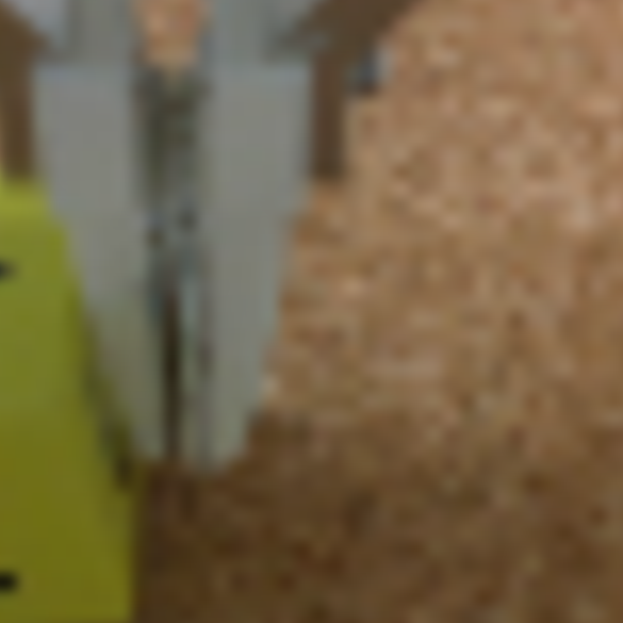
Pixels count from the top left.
how far away is pixel x=434, y=303 from the camera in this shot The camera is 21.3 cm from pixel x=434, y=303.
Depth to pixel x=450, y=434, please. 19.8 cm or so.
Camera-to-pixel x=73, y=483 range? Depth: 15.8 cm.
How far back from the lens is pixel x=401, y=155? Around 23.2 cm.
